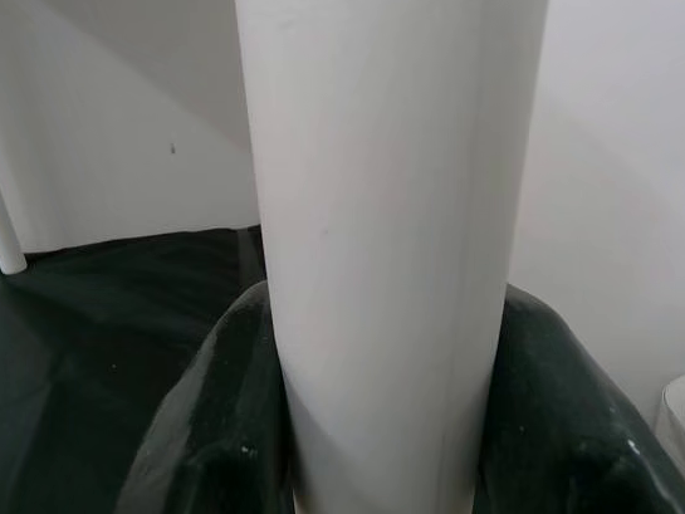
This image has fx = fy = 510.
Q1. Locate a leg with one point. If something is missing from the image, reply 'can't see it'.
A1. <391, 268>

